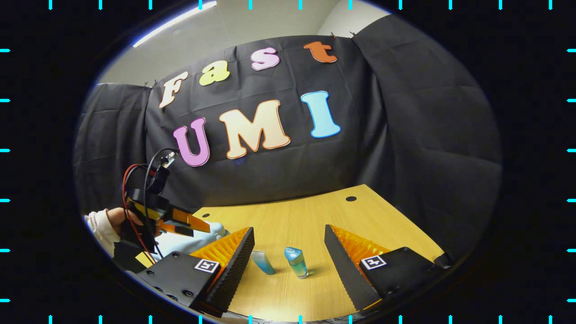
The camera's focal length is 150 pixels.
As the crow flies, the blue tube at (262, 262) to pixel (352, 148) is 74.7 cm.
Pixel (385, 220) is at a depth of 41.3 cm.
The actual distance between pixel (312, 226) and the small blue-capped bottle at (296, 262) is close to 31.4 cm.
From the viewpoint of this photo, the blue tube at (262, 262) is 27.1 cm away.
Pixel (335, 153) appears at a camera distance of 76.1 cm.
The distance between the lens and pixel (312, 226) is 52.7 cm.
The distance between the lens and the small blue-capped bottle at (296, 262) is 22.8 cm.
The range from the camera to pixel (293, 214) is 64.6 cm.
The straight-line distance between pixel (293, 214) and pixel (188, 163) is 74.9 cm.
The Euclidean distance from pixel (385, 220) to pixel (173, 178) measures 126.9 cm.
